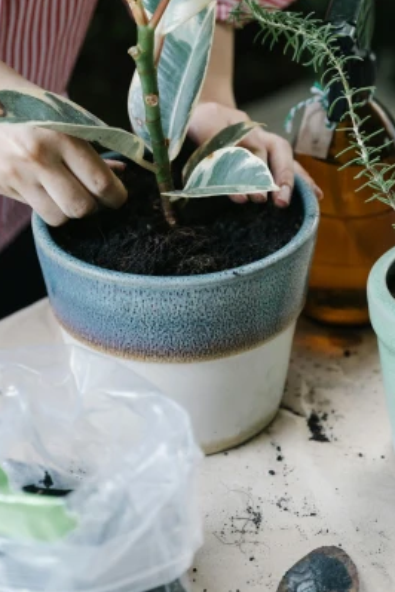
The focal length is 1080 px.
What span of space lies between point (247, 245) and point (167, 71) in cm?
13

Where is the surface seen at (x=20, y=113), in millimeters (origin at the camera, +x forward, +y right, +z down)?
(646, -107, -110)

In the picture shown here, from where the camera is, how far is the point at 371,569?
676 millimetres

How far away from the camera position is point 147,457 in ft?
1.93

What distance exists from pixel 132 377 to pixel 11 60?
42 centimetres

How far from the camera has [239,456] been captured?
2.51ft

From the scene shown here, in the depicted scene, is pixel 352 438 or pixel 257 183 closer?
pixel 257 183

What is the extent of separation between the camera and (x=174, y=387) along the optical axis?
0.72 metres

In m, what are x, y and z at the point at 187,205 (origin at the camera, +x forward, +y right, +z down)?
(0.77, -0.01, -0.06)

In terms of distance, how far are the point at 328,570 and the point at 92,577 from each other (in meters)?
0.17

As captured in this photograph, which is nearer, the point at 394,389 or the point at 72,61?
the point at 394,389

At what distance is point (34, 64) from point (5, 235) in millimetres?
170

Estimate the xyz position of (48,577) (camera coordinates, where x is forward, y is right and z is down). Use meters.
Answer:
(0.55, -0.07, 0.14)

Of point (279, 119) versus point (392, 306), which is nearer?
point (392, 306)

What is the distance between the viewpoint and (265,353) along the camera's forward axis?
0.73m

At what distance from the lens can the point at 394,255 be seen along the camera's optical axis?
0.73 meters

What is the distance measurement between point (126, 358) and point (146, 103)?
165 mm

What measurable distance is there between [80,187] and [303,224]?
15 centimetres

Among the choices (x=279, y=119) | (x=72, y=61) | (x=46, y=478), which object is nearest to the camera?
(x=46, y=478)

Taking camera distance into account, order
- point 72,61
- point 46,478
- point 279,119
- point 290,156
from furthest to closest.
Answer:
point 279,119
point 72,61
point 290,156
point 46,478

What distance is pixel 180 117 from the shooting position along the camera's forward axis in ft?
2.40

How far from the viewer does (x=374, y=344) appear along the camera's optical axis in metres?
0.88

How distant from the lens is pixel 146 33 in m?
0.64
